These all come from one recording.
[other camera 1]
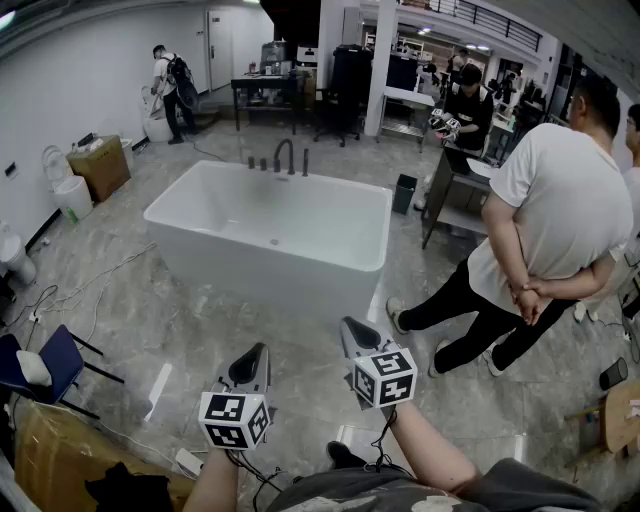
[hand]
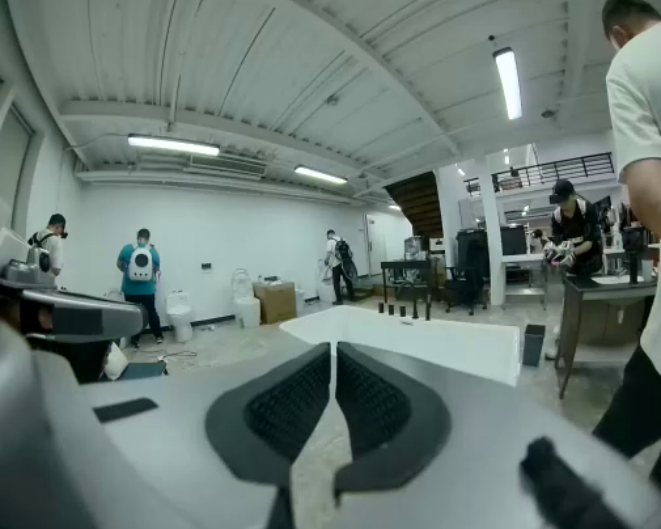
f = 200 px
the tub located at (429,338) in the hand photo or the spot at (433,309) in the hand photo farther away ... The spot at (433,309) in the hand photo
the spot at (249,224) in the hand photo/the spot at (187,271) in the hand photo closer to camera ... The spot at (187,271) in the hand photo
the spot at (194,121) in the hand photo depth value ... 1.80 m
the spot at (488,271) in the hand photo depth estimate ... 2.99 m
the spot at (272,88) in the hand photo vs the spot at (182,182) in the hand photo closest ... The spot at (272,88) in the hand photo
